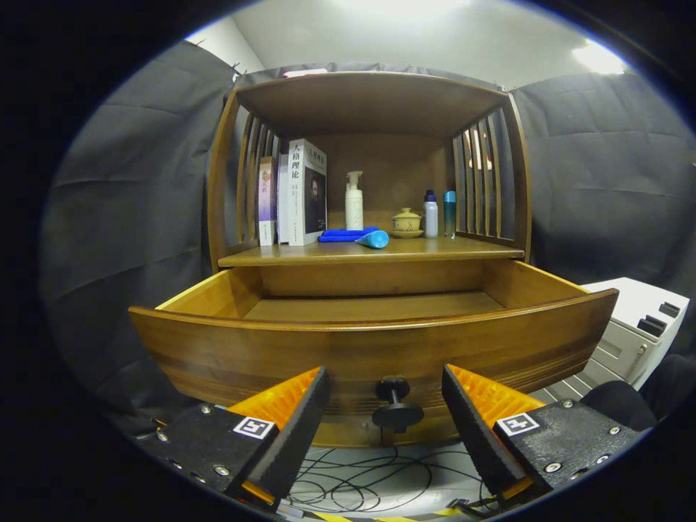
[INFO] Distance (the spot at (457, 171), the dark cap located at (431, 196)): 0.172 meters
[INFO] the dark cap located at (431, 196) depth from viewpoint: 0.546 meters
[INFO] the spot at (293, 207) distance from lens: 0.480 meters
